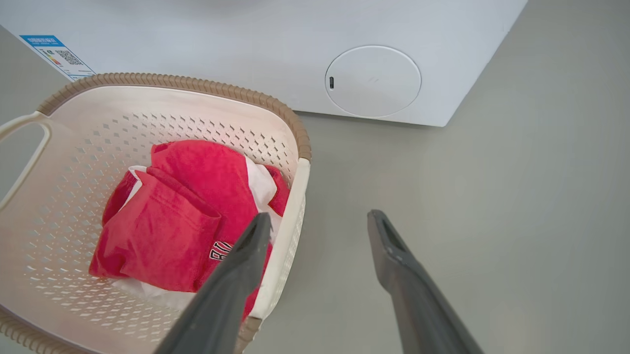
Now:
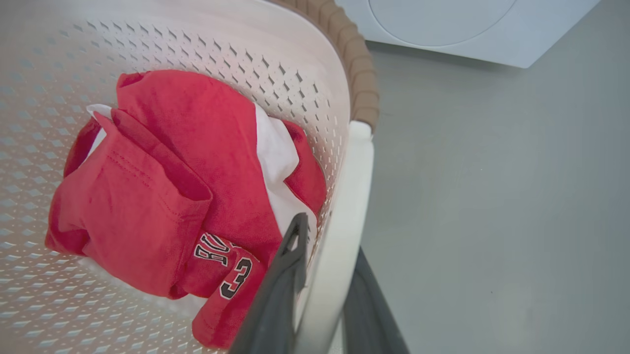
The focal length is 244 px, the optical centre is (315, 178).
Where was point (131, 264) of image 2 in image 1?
[165, 268]
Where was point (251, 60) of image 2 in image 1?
[243, 132]
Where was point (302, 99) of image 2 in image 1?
[276, 152]
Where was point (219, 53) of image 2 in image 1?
[222, 127]
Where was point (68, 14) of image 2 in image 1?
[123, 110]
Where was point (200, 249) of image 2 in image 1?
[213, 252]
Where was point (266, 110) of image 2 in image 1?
[253, 160]
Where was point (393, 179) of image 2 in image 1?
[344, 198]
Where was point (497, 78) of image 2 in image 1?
[402, 125]
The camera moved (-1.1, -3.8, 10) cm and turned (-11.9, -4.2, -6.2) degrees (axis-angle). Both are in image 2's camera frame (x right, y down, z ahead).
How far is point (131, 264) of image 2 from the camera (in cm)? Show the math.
Match in image 1: (165, 268)
Lens distortion: small
With the camera's turn undone = (165, 268) rotated by (11.9, 4.2, 6.2) degrees = (189, 197)
Disparity in y = 197 - 264 = -67 px
Pixels from centre = 197 - 178 = 19 px
Depth = (focal length * move down - pixels from centre * move ahead) / disparity = (244 * (-3.8) - 19 * 10) / (-67) = (-927.2 - 190) / (-67) = -1117.2 / (-67) = 16.7 cm
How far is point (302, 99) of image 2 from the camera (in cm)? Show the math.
Match in image 1: (276, 152)
Lens distortion: small
With the camera's turn undone = (276, 152) rotated by (11.9, 4.2, 6.2) degrees = (299, 96)
Disparity in x = 299 - 302 = -3 px, too small to triangulate
Estimated depth ≈ 16.7 cm
